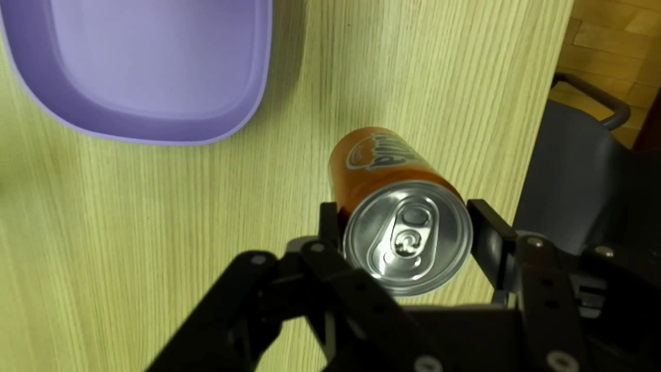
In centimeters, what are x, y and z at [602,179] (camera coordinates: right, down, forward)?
(45.4, -1.2, 63.8)

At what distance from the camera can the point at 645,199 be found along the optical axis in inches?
23.14

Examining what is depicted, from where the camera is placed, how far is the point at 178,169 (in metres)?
0.33

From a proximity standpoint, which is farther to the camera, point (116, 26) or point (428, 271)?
point (116, 26)

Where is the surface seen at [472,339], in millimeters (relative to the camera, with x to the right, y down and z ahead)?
(32, 36, 88)

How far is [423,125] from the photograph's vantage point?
31.9 centimetres

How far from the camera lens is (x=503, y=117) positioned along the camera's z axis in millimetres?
319

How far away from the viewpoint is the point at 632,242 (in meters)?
0.61

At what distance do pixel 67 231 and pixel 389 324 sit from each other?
1.204ft

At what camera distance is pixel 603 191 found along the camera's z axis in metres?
0.65

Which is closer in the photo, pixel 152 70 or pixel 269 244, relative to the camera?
pixel 152 70

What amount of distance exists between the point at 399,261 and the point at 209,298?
84 mm

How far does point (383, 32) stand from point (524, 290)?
24.6 cm

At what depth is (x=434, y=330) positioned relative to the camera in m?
0.09

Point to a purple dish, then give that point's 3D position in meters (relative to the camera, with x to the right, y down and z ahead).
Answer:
(155, 67), at (-0.139, -0.093, 0.297)

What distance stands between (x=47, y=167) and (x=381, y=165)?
1.017ft

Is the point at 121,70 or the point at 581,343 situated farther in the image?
the point at 121,70

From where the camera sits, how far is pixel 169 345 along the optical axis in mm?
85
